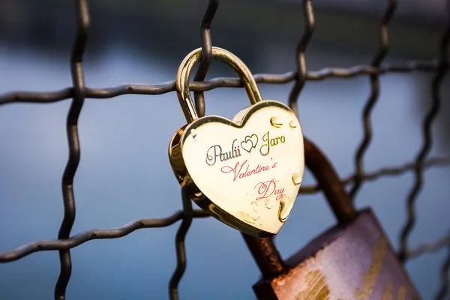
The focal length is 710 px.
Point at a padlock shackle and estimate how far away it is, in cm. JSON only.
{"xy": [219, 57], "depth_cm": 25.8}
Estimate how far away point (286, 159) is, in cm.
25.6
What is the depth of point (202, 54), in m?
0.254
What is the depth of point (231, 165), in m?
0.238
